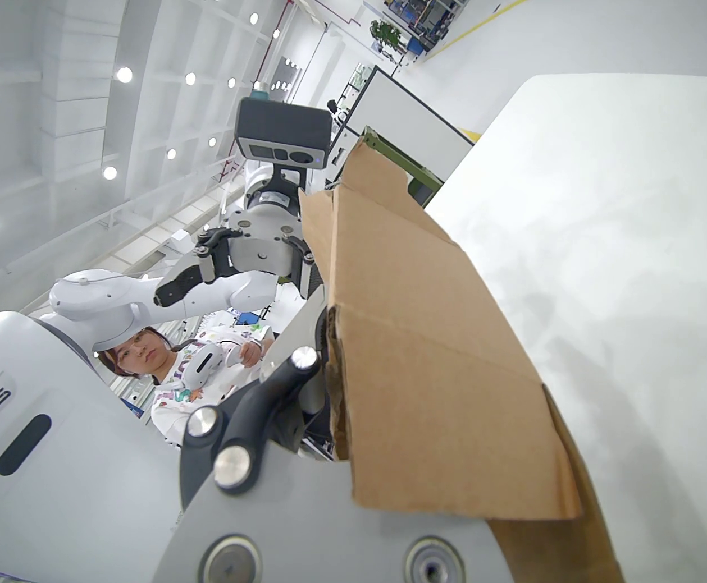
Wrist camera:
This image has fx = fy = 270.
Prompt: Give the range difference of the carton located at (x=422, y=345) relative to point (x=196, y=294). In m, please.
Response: Roughly -0.441 meters.

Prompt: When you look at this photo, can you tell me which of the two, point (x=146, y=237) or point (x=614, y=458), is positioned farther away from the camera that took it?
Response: Farther: point (x=146, y=237)

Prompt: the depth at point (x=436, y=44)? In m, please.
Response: Its depth is about 2.440 meters.

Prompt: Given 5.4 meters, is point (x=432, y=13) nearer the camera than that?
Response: Yes.

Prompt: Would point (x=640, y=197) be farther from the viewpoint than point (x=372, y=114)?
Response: No.

